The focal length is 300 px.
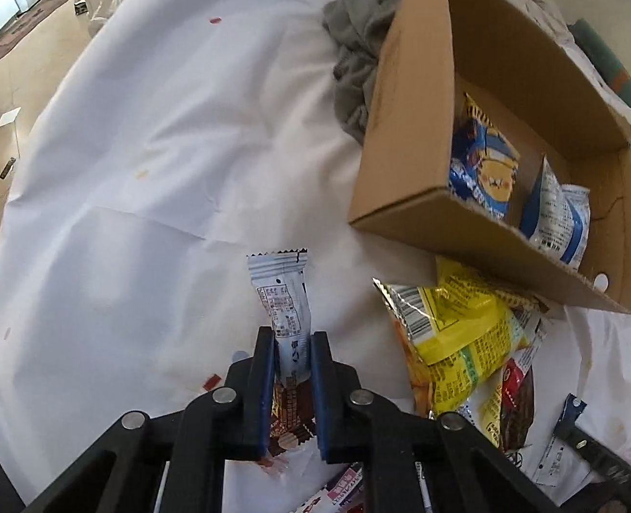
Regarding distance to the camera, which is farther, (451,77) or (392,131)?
(392,131)

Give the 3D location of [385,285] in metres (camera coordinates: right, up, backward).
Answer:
(0.037, -0.015, -0.153)

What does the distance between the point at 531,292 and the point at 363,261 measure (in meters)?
0.152

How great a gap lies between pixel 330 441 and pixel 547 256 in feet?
0.387

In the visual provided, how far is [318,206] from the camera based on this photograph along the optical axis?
0.179 m

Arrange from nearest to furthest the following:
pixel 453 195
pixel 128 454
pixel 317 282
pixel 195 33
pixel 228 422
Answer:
pixel 128 454, pixel 228 422, pixel 453 195, pixel 317 282, pixel 195 33

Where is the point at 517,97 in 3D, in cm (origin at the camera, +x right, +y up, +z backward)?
(19.5, 15.0, -20.5)

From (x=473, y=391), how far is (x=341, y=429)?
0.099 metres

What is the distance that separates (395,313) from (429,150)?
0.082 m

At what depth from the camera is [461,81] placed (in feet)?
0.702

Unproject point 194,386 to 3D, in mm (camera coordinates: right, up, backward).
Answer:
(-62, -68, -136)

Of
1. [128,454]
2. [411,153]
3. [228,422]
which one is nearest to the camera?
[128,454]

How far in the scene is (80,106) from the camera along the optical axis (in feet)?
0.490

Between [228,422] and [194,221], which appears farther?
[194,221]

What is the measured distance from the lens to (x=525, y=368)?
0.524 feet

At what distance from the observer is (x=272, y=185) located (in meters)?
0.176

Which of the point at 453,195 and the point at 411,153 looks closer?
the point at 453,195

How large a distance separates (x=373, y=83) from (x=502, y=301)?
0.172 meters

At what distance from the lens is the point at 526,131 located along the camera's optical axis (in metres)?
0.232

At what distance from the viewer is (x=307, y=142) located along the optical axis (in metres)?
0.192

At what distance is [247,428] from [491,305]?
0.129 meters

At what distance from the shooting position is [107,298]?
13.3 centimetres

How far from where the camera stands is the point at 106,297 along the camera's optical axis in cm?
13.3
